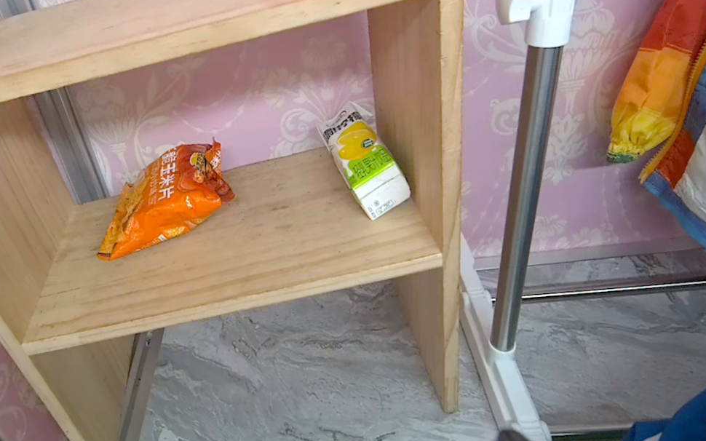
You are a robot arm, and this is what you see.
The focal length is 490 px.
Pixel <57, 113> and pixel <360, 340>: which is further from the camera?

pixel <360, 340>

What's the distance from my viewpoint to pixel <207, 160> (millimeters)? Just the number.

484

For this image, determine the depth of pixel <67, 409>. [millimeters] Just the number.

451

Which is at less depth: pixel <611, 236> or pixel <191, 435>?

pixel <191, 435>

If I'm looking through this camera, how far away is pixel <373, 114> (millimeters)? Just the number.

612

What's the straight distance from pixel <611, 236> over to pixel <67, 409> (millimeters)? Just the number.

720

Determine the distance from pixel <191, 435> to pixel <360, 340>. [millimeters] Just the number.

227

